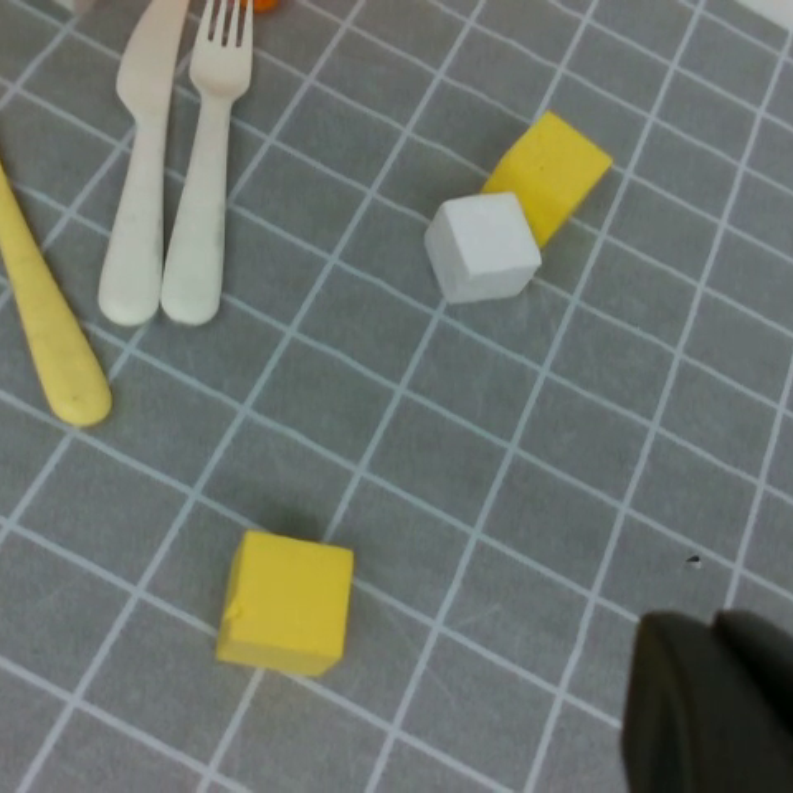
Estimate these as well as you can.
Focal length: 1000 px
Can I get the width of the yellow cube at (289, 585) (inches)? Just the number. 1.5
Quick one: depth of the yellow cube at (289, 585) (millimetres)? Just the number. 314
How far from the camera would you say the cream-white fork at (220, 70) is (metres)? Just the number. 0.436
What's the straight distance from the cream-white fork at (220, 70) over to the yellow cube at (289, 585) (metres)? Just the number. 0.239
